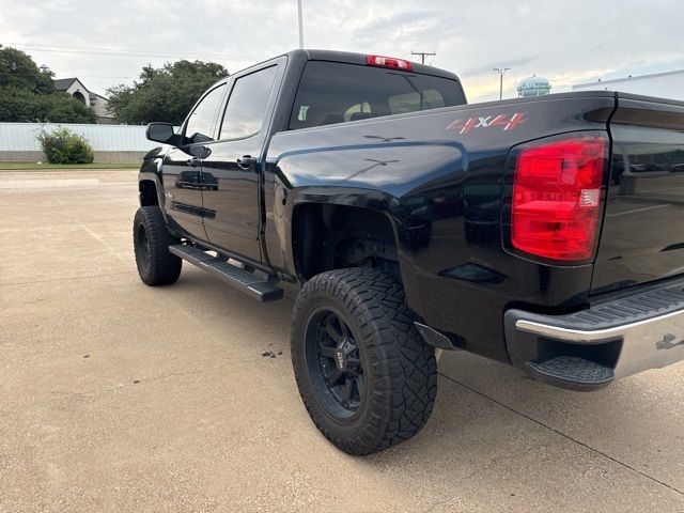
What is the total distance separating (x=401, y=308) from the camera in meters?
2.22

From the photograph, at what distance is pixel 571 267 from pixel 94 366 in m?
3.03

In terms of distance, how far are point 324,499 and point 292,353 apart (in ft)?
2.59

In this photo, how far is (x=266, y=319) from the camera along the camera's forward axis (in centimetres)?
434

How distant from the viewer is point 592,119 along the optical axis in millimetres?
1608

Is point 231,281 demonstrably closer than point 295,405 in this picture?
No

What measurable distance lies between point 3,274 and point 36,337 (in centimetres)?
248

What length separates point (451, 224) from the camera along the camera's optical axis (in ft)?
6.14

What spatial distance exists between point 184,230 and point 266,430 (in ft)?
8.29

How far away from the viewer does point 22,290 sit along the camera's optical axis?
16.9ft

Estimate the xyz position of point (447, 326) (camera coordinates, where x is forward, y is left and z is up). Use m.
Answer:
(2.01, -0.42, -0.28)

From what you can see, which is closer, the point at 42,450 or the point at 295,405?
the point at 42,450

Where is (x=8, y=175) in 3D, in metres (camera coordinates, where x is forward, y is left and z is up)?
(22.31, 14.72, 3.56)

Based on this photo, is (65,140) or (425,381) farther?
(65,140)

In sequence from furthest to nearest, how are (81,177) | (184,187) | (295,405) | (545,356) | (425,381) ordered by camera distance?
(81,177) > (184,187) > (295,405) > (425,381) > (545,356)

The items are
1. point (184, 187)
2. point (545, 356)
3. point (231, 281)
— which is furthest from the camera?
point (184, 187)

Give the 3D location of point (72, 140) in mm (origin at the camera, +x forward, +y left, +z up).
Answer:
(31625, 16856, 7243)

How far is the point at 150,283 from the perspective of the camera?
528 cm

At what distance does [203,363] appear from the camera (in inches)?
134

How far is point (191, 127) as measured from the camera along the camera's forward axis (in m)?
4.63

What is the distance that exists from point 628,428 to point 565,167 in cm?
173

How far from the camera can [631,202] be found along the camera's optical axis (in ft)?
5.72

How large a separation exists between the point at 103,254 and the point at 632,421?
255 inches
